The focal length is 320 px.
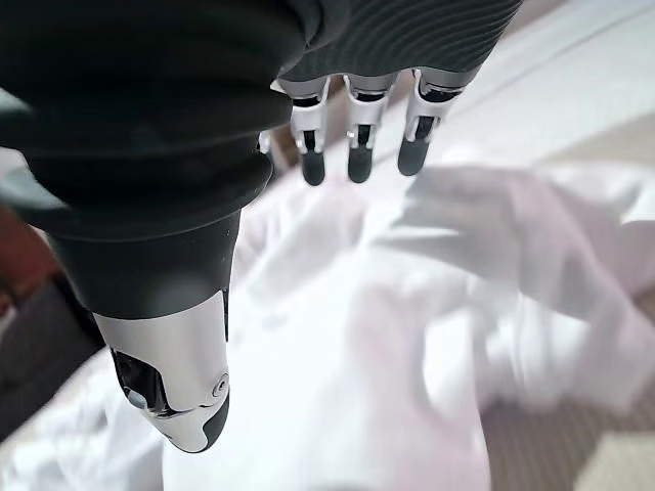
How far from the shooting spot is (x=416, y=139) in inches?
6.55

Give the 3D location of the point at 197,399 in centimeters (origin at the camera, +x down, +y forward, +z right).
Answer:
(3.4, 8.0, -2.8)

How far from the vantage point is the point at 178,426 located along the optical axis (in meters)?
0.081

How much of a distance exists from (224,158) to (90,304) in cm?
4.1

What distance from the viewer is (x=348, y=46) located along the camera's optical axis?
86 mm

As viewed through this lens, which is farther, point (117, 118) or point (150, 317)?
point (150, 317)

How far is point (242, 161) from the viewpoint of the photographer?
63 millimetres

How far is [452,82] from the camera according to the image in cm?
12.5

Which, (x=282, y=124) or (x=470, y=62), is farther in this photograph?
(x=470, y=62)

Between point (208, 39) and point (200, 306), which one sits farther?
point (200, 306)

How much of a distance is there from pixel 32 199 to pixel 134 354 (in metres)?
0.038

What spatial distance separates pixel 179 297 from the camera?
0.067 m

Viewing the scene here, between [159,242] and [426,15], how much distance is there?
79mm

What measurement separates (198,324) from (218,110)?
45mm

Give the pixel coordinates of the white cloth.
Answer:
(409,339)

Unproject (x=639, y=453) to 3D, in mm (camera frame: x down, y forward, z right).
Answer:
(67, 109, 114)

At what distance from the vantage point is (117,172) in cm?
5.0

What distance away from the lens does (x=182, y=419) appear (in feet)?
0.263
